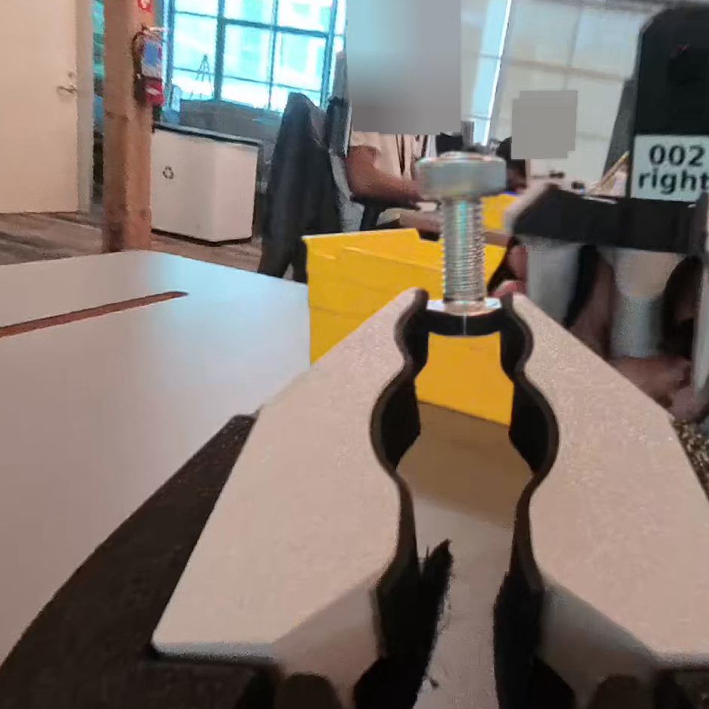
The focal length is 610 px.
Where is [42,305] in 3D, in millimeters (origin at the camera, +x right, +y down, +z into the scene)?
(-254, -40, 570)

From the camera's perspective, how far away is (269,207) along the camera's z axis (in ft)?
7.285

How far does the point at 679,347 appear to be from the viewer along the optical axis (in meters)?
0.226

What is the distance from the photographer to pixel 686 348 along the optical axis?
224 millimetres

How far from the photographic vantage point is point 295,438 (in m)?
0.093

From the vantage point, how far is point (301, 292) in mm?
763

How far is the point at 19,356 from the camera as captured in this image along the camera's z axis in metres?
0.457

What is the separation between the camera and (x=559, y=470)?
0.081 metres

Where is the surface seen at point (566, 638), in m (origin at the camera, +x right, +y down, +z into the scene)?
(0.025, 0.033, 0.067)

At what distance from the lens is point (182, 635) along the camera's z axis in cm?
6.8

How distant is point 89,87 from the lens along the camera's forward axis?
5.081m
